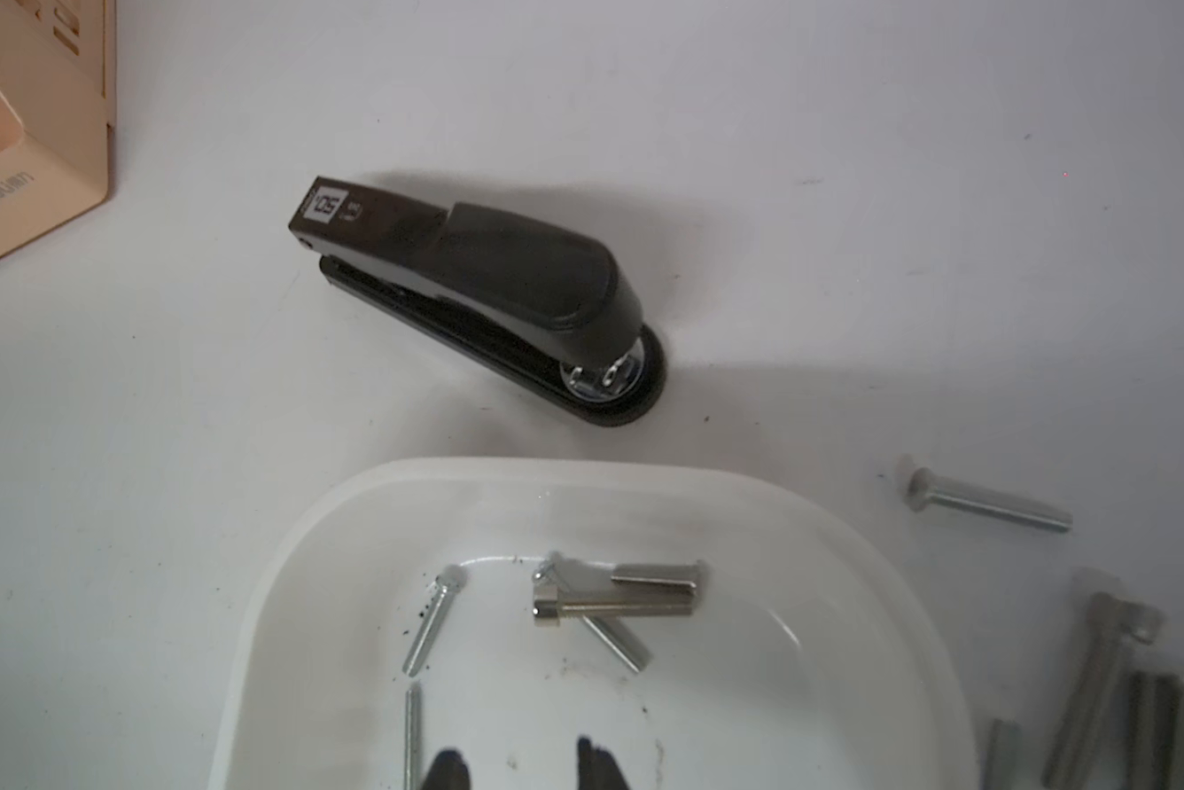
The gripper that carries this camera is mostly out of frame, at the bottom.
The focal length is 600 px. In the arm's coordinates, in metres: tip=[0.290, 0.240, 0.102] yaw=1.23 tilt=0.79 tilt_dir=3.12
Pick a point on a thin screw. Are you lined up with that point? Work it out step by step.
Thin screw: pixel (448, 581)
Spot straight below the gripper: (604, 707)
Error right in the image ≈ -0.051 m
Error up in the image ≈ 0.035 m
Image right, in the arm's axes = (cos(yaw), sin(yaw)) = (cos(1.23), sin(1.23)) = (0.334, 0.942)
Image up, in the arm's axes = (-sin(yaw), cos(yaw)) = (-0.942, 0.334)
Move = error right × image right + error up × image up = -0.051 × (0.334, 0.942) + 0.035 × (-0.942, 0.334) = (-0.050, -0.036) m
Goal = tip + move = (0.290, 0.240) + (-0.050, -0.036) = (0.240, 0.204) m
Length of the move = √((-0.050)² + (-0.036)²) = 0.062 m
Lined up (within 0.02 m)? 0.062 ≥ 0.02, so no
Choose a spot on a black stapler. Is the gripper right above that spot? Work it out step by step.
Black stapler: pixel (514, 288)
Spot straight below the gripper: (604, 707)
Error right in the image ≈ -0.012 m
Error up in the image ≈ 0.105 m
Image right, in the arm's axes = (cos(yaw), sin(yaw)) = (cos(1.23), sin(1.23)) = (0.334, 0.942)
Image up, in the arm's axes = (-sin(yaw), cos(yaw)) = (-0.942, 0.334)
Move = error right × image right + error up × image up = -0.012 × (0.334, 0.942) + 0.105 × (-0.942, 0.334) = (-0.103, 0.024) m
Goal = tip + move = (0.290, 0.240) + (-0.103, 0.024) = (0.187, 0.264) m
Length of the move = √((-0.103)² + 0.024²) = 0.106 m
Lined up (within 0.02 m)? 0.106 ≥ 0.02, so no
